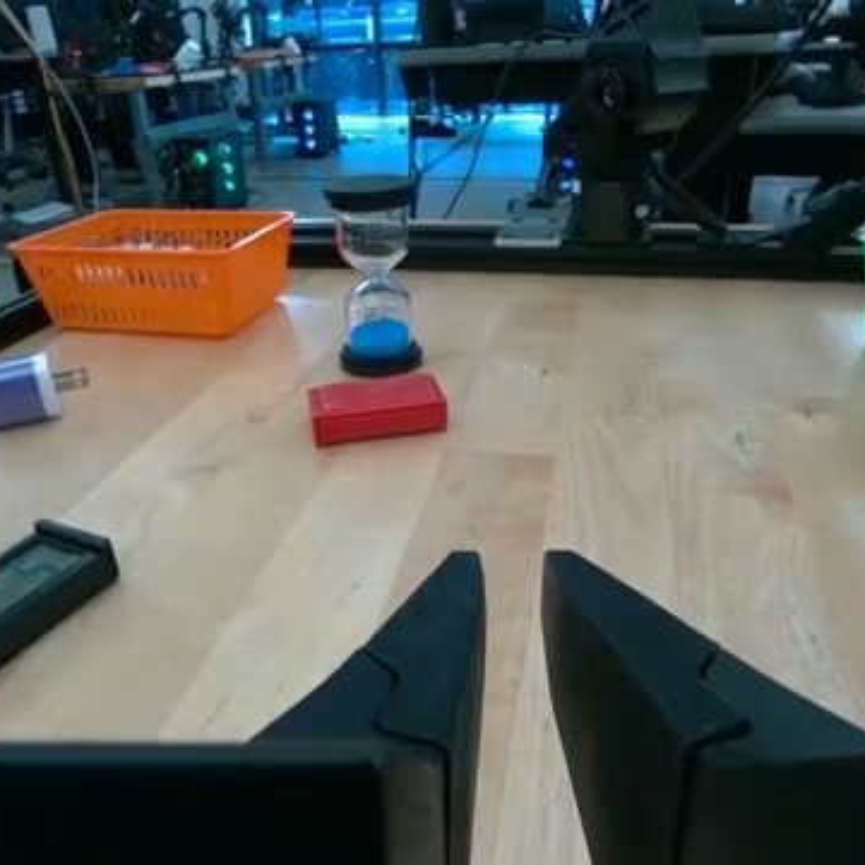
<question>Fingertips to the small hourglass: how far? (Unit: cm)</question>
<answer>30.4 cm.</answer>
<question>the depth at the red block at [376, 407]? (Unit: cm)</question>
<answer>Close to 35.0 cm.</answer>
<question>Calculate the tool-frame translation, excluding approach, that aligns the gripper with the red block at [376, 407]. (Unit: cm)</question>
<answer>It's 3.7 cm to the left and 5.0 cm down in the gripper's frame.</answer>
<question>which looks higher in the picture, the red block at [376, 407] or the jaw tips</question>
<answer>In the picture, the red block at [376, 407] appears higher than the jaw tips.</answer>
